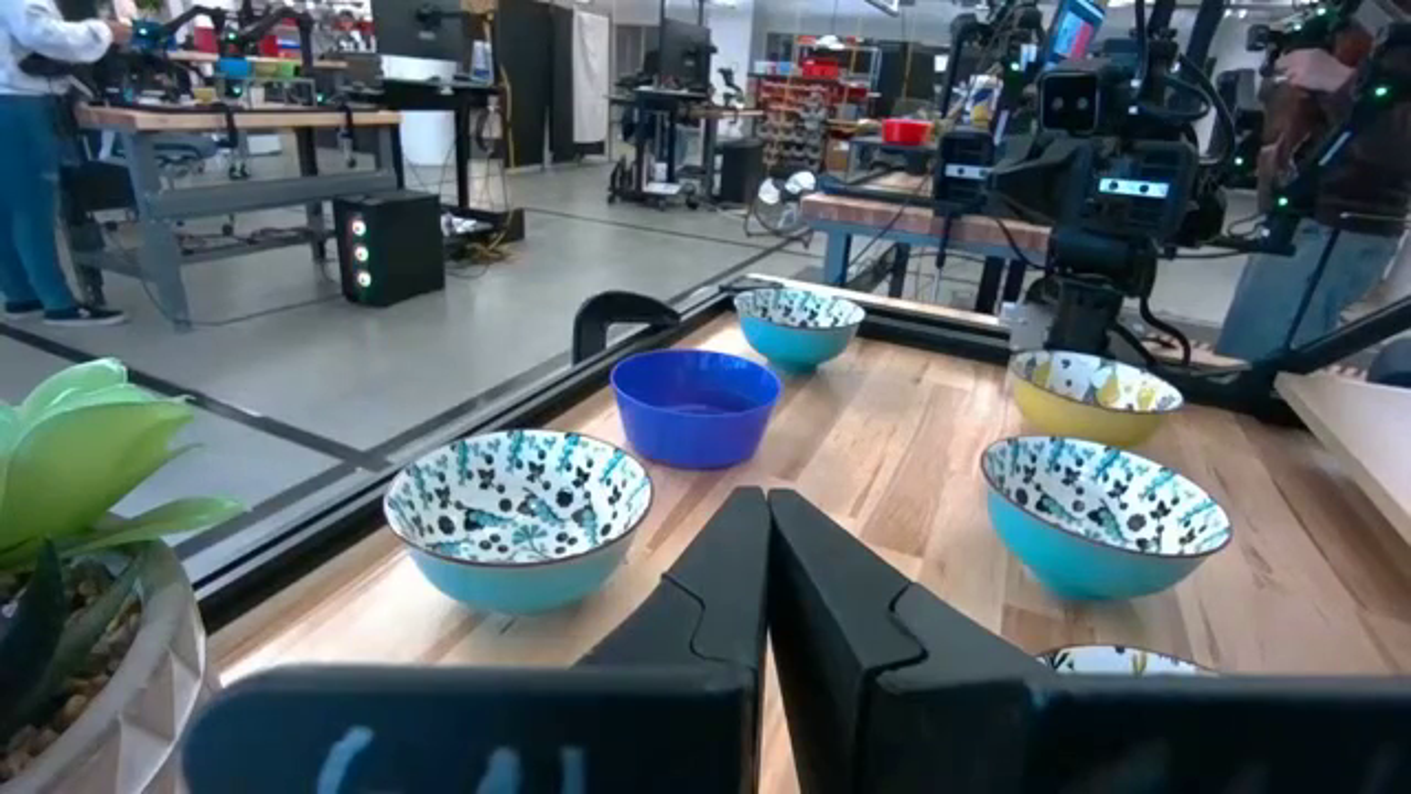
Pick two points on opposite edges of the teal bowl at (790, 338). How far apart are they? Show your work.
Actual size ≈ 9.8 cm
Edges: (744, 329), (856, 329)
Apparent size = 856 - 744 = 112 px
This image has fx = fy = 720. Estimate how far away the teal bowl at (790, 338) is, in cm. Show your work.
Distance from the camera = focal length · actual size / apparent size = 720 · 9.8 / 112 = 63.0 cm
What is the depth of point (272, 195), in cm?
321.6
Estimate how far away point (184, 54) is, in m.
2.863
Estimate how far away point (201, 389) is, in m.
2.477
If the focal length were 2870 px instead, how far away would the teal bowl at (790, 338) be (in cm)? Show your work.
Distance from the camera = focal length · actual size / apparent size = 2870 · 9.8 / 112 = 251.1 cm
